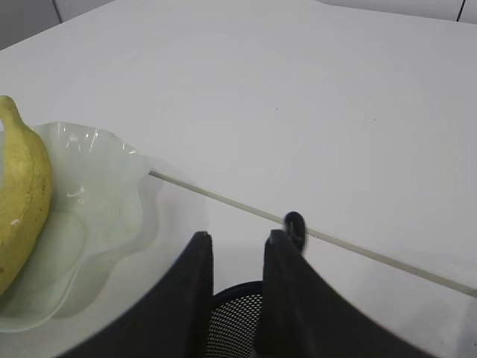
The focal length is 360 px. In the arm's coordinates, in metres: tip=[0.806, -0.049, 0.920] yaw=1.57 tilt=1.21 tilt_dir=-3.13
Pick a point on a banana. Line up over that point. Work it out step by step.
Banana: pixel (25, 193)
Spot straight below the gripper: (239, 332)
Error right in the image ≈ -0.179 m
Error up in the image ≈ 0.141 m
Image right, in the arm's axes = (cos(yaw), sin(yaw)) = (cos(1.57), sin(1.57)) = (0.001, 1.000)
Image up, in the arm's axes = (-sin(yaw), cos(yaw)) = (-1.000, 0.001)
Move = error right · image right + error up · image up = -0.179 · (0.001, 1.000) + 0.141 · (-1.000, 0.001) = (-0.141, -0.179) m
Goal = tip + move = (0.806, -0.049) + (-0.141, -0.179) = (0.665, -0.228) m
Distance to move = √((-0.141)² + (-0.179)²) = 0.228 m
Lined up to begin with (within 0.02 m)? 0.228 ≥ 0.02, so no
